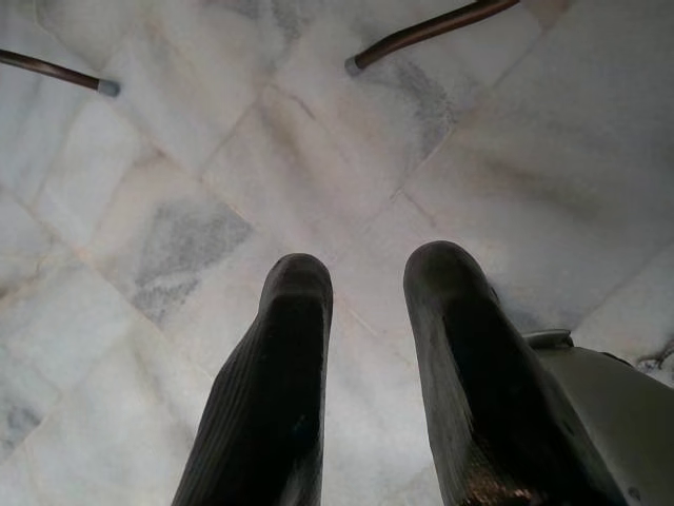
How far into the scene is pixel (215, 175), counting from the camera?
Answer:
69.6 cm.
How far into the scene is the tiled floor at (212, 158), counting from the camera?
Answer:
69.7 cm.
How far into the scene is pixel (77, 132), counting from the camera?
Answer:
76.7 cm.
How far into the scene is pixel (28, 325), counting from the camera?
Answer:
79.6 cm.
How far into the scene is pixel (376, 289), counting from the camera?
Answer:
64.1 cm.
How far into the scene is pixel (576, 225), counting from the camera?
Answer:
58.3 cm.
